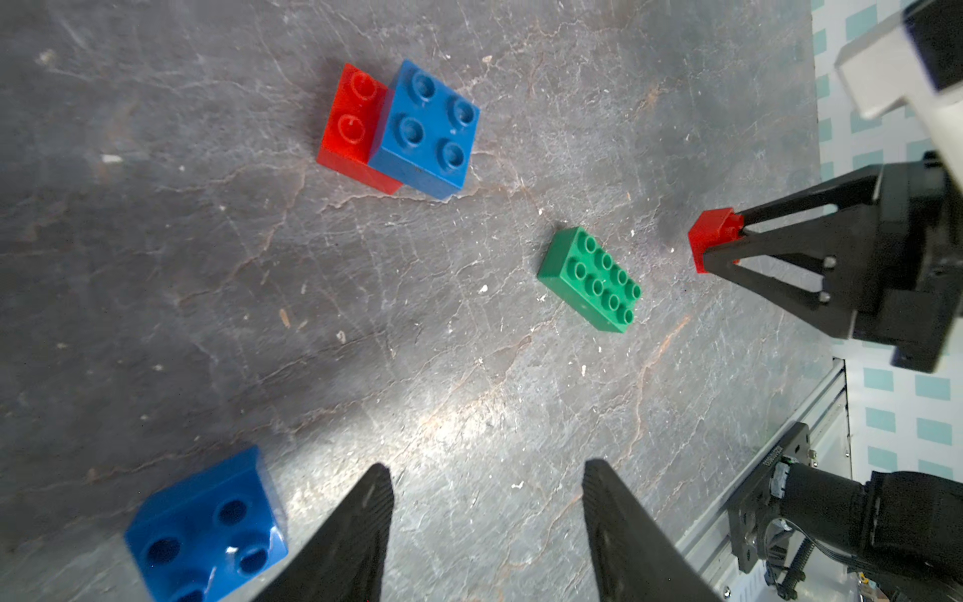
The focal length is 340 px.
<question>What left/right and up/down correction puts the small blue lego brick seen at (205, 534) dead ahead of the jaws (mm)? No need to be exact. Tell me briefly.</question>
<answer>Translate 81 mm left and 15 mm down.</answer>
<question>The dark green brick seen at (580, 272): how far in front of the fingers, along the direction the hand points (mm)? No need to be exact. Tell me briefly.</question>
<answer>108 mm along the approach axis.</answer>
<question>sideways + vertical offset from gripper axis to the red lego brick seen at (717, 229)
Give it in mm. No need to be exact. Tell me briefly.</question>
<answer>The gripper should go 153 mm right and 24 mm up.</answer>
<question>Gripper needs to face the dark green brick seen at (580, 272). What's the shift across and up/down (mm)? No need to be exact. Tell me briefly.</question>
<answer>Translate 53 mm right and 14 mm up.</answer>
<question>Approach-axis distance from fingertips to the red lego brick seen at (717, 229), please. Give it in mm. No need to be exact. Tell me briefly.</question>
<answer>Approx. 152 mm.</answer>
